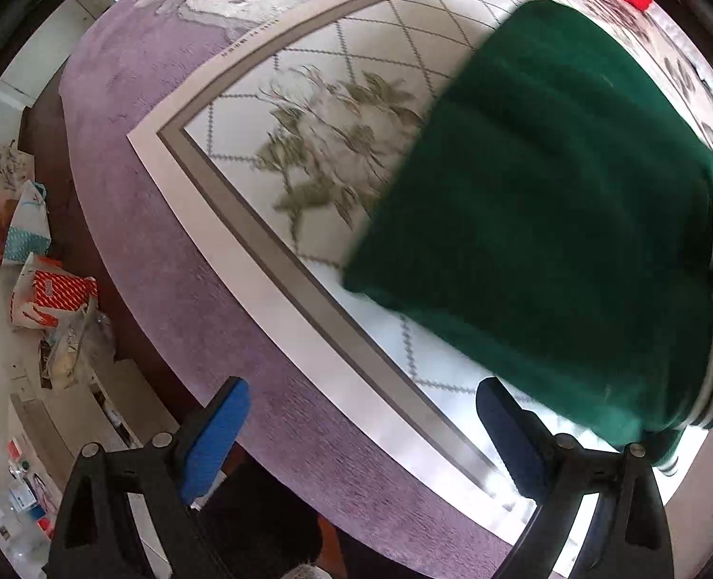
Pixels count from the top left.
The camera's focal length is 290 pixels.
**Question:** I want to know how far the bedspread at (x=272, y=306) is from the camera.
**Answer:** 0.15 m

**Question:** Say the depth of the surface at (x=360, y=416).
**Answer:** 0.15 m

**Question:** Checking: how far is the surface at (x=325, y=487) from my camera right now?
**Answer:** 0.14 m

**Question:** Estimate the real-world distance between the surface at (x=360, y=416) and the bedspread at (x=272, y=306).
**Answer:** 0.08 m

